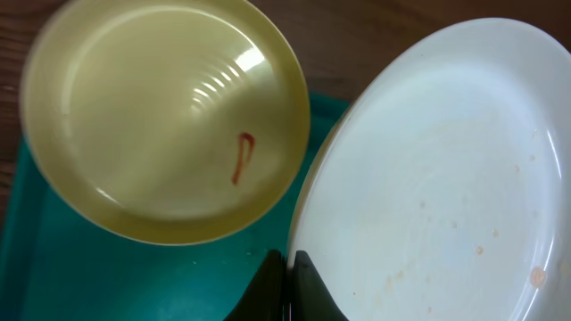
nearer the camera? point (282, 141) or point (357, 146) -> Point (357, 146).
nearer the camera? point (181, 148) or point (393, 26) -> Point (181, 148).
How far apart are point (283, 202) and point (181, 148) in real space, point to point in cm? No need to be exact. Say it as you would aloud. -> Ten centimetres.
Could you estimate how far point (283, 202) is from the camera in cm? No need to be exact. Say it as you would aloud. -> Twenty-seven centimetres.
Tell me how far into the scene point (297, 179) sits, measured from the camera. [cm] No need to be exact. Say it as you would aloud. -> Twenty-seven centimetres.
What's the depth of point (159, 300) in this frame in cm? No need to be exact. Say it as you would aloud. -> Twenty-four centimetres.
